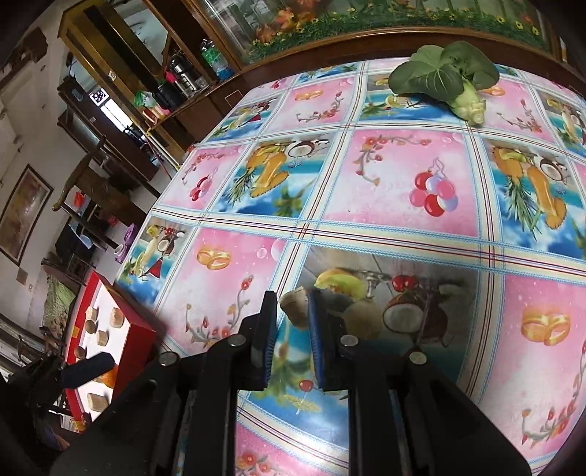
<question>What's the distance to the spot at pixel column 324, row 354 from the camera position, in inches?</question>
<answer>~2.9 inches</answer>
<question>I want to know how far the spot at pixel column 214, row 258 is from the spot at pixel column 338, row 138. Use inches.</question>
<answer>~7.4 inches</answer>
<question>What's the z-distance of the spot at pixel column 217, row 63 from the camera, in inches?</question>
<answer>~38.5 inches</answer>
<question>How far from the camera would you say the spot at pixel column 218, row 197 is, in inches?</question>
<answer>~10.8 inches</answer>
